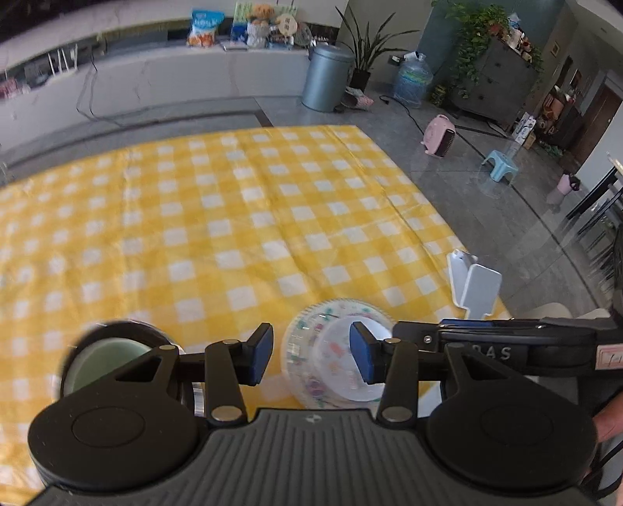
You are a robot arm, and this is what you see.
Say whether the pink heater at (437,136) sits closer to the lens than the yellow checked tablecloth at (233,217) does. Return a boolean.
False
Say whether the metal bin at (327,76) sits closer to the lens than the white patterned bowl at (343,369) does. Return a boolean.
False
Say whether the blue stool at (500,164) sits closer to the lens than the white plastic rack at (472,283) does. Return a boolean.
False
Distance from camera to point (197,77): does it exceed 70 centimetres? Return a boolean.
True
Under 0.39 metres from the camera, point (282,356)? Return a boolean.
True
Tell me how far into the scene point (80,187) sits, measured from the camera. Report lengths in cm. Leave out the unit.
37.9
